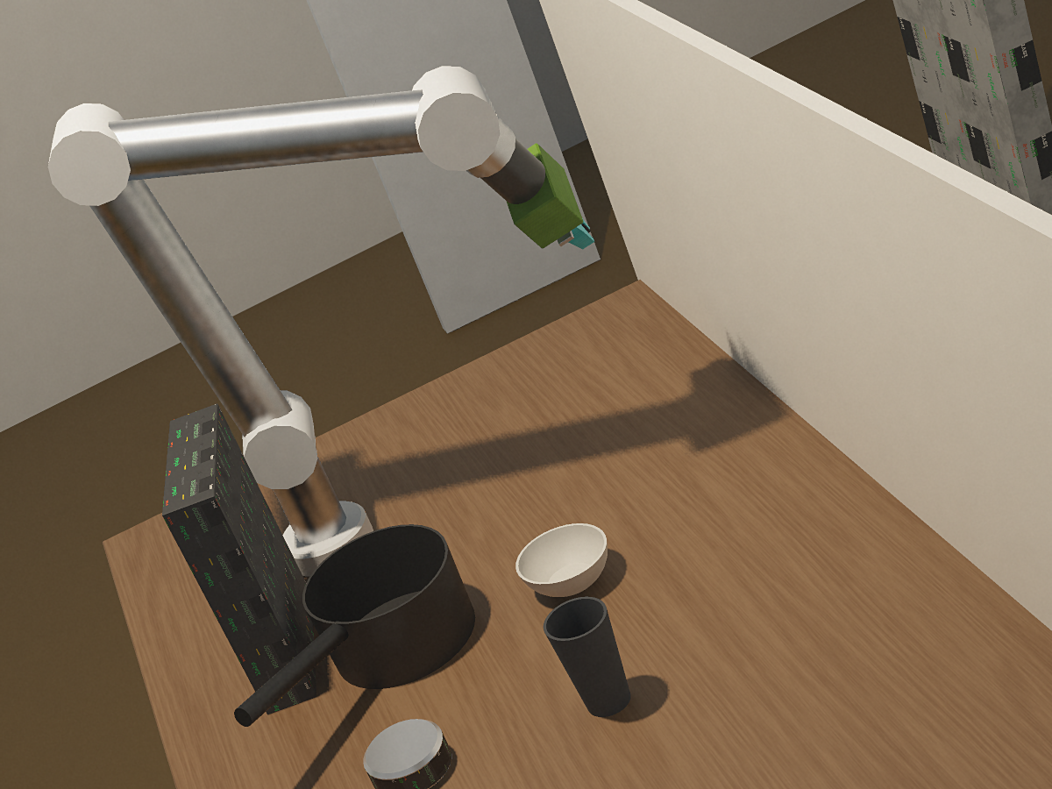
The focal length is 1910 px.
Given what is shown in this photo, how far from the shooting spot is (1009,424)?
1654mm

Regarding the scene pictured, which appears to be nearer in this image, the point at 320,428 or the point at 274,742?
the point at 274,742

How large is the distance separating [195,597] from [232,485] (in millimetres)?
342

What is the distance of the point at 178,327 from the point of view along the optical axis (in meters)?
2.156

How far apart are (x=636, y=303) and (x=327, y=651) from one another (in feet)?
2.681

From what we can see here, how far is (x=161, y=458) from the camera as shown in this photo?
415.5 cm

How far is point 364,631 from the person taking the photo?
6.643 ft

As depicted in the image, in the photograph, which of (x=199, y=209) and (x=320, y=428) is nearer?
(x=320, y=428)

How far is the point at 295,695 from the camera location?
2.092 meters

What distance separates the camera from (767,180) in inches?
77.17

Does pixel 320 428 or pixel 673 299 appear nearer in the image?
pixel 673 299

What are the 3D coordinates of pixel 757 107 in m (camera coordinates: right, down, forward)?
(0.228, -0.283, 1.885)

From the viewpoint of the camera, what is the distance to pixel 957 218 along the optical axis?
155.5 cm

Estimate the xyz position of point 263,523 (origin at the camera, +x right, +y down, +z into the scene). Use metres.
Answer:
(-0.295, 0.145, 2.152)

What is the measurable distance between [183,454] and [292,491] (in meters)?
0.226

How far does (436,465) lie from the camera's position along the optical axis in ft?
7.992

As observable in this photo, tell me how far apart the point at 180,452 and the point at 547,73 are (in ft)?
9.364
